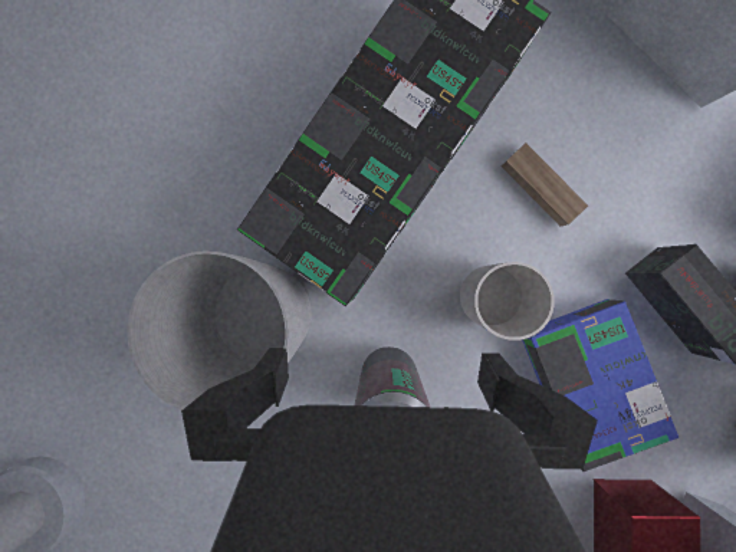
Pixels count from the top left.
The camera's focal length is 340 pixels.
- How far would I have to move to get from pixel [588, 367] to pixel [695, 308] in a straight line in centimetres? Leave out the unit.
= 9
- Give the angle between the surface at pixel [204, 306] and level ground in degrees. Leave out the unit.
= 85
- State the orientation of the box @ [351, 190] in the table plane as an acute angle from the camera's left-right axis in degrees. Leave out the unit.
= 55
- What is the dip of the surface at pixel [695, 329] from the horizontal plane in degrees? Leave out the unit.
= 89
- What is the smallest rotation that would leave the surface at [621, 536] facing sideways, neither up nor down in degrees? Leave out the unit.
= 0
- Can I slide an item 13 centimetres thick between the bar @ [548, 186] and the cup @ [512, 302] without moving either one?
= no
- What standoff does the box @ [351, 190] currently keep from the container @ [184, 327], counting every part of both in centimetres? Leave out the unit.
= 1
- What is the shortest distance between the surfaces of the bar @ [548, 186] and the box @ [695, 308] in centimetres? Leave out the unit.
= 7
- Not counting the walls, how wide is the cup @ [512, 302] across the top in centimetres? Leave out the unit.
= 6
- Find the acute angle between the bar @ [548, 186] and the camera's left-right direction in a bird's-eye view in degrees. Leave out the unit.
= 46
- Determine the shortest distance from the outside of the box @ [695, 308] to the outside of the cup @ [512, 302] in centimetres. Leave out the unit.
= 10
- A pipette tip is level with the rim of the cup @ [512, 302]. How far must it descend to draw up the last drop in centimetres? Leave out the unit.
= 5
